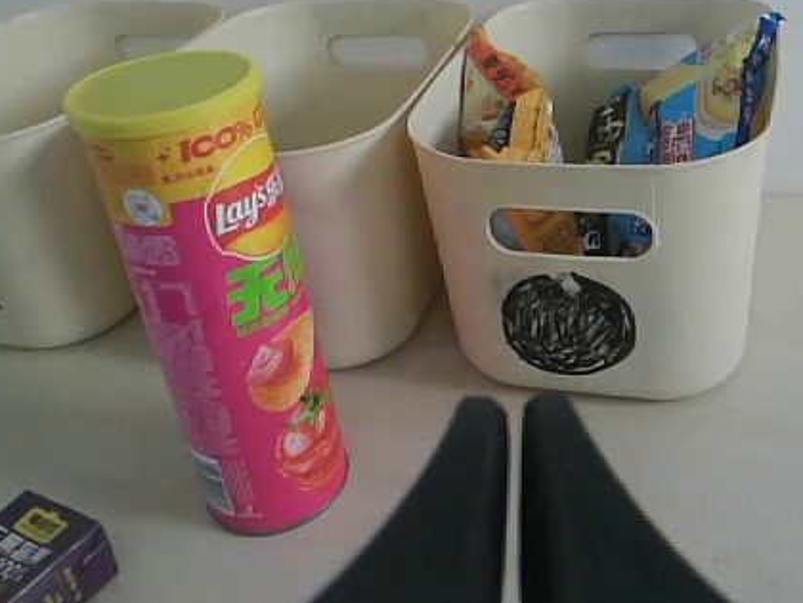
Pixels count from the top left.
How far does the pink tube extend at its longest?
Options: 218 millimetres | 419 millimetres
218 millimetres
Is the pink tube nearer the camera than the circle bin, or is it the reverse?
Options: the pink tube | the circle bin
the pink tube
Estimate the true distance between the pink tube at (232, 307) and the circle bin at (681, 288).
Options: 556 millimetres | 396 millimetres | 282 millimetres | 200 millimetres
200 millimetres
What's the camera depth reading for the juice box?
Options: 236 millimetres | 385 millimetres
385 millimetres
